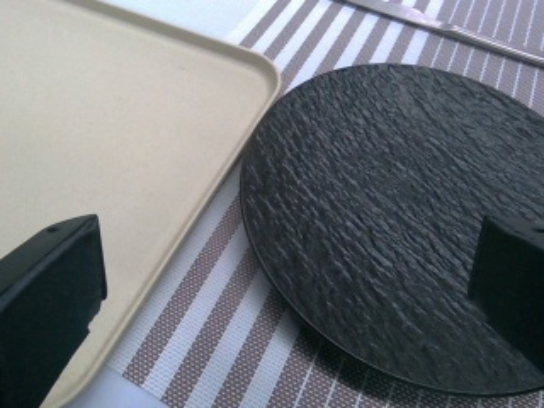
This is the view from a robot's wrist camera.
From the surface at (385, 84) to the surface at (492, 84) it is 99 mm.
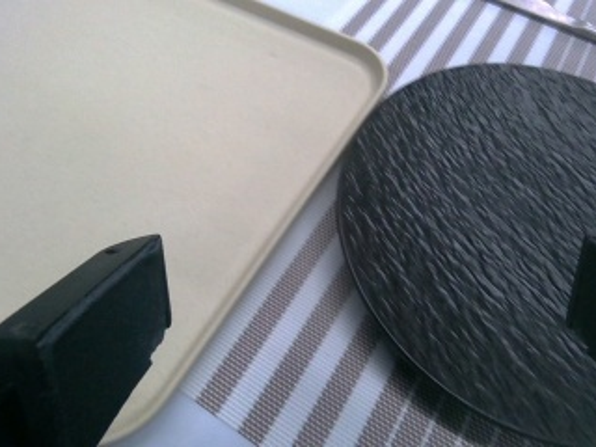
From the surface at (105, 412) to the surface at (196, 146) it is 191 mm.
